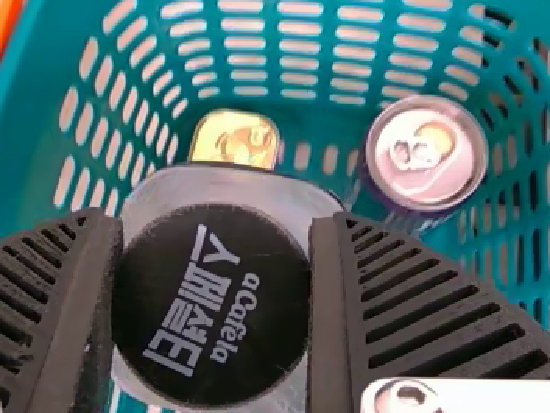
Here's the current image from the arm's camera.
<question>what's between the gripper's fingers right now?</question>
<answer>a clear container with a round black top</answer>
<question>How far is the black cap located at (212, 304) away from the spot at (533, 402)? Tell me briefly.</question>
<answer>5.9 cm</answer>
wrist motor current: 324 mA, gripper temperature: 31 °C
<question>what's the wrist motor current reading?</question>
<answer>324 mA</answer>
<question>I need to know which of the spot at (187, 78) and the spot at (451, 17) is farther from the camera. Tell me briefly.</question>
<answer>I think the spot at (187, 78).</answer>
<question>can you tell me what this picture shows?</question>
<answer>a gripper with black ridged fingers is around a clear container with a black top, over a teal plastic basket that also has a drink can and a small gold-colored item in it.</answer>
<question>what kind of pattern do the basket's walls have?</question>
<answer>they're covered in rows of rounded slots.</answer>
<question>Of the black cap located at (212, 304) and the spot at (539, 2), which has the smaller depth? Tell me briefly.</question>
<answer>The black cap located at (212, 304) sits closer.</answer>
